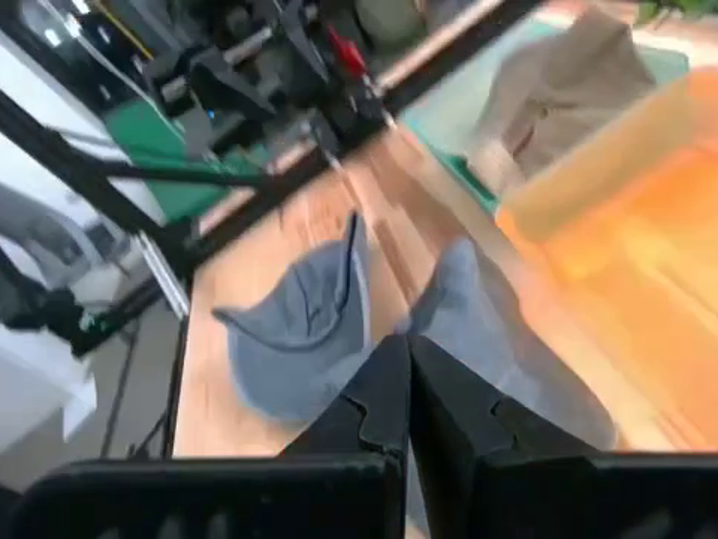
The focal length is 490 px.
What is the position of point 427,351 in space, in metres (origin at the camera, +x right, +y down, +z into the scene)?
(0.013, 0.016, 0.096)

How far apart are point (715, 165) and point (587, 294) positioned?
0.447ft

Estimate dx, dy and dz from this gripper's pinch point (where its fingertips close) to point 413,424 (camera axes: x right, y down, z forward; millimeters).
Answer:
(-1, 10, -20)

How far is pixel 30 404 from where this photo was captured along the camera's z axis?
250.6 cm

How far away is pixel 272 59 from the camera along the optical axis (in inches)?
17.47

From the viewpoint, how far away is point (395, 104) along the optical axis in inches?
29.39

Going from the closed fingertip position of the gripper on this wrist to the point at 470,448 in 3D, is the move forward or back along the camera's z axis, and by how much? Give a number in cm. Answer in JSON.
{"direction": "back", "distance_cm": 4.8}

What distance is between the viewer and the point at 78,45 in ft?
10.676

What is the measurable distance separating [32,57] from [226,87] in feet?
11.829

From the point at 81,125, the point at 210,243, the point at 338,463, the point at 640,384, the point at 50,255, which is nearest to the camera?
the point at 338,463

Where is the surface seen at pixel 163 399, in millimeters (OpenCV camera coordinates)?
(-249, 165, 620)

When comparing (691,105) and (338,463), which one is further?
(691,105)

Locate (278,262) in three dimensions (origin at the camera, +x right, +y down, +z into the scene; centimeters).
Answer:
(-10.9, -0.9, 66.5)

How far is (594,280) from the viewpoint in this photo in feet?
1.172

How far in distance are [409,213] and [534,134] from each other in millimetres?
157

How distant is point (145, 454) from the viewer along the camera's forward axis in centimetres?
54.7

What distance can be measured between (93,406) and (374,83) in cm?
225.0

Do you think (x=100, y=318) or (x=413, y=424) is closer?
(x=413, y=424)

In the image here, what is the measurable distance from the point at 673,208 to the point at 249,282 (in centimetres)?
50.9

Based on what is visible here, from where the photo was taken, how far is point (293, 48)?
43.4 cm

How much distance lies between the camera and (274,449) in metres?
0.447

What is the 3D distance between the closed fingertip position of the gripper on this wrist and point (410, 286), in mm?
370

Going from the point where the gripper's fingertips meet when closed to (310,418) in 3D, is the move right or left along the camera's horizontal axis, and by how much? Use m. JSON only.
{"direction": "left", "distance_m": 0.055}

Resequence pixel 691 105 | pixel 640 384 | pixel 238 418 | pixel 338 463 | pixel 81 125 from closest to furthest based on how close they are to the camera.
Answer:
pixel 338 463
pixel 640 384
pixel 691 105
pixel 238 418
pixel 81 125

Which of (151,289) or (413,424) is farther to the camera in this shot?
(151,289)

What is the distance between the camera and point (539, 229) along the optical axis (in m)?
0.395

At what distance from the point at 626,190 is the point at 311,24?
0.328 meters
